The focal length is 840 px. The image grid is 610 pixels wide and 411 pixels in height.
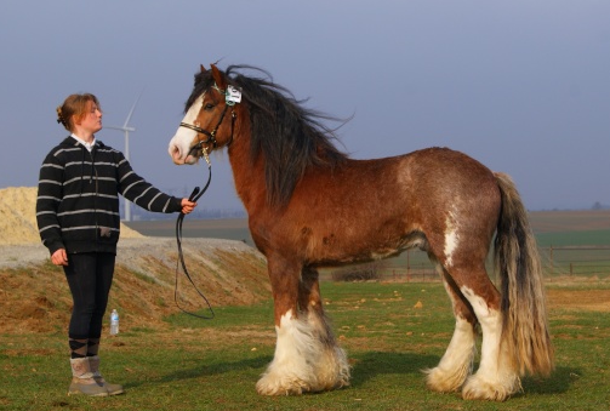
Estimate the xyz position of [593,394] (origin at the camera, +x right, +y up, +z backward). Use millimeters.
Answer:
(2535, -1662, -7296)

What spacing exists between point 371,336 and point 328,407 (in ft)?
22.2

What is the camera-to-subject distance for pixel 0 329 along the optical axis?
43.4 feet

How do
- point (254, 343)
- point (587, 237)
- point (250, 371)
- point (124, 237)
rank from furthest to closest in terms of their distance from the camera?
point (587, 237)
point (124, 237)
point (254, 343)
point (250, 371)

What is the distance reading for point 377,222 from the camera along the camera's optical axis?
23.7 ft

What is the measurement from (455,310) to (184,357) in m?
4.13

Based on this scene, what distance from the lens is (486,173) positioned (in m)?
7.19

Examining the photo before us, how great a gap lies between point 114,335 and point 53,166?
653 cm

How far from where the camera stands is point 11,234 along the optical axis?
35603mm

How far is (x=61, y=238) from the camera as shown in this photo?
23.6ft

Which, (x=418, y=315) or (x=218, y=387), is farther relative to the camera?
(x=418, y=315)

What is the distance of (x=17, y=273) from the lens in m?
15.9

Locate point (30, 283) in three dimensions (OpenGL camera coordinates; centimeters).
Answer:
(-495, -140, -1542)

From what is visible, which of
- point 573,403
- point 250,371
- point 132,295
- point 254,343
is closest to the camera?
point 573,403

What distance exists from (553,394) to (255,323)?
33.0 feet

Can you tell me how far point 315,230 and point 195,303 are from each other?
13828mm

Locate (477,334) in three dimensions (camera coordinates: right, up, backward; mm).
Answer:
(1561, -1166, -7578)

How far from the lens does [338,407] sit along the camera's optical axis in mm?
6714

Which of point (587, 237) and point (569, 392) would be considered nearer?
point (569, 392)

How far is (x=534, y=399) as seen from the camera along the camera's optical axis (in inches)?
276

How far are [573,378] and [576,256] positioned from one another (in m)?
57.0

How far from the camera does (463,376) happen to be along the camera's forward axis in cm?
735

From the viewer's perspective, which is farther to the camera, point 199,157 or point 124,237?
point 124,237
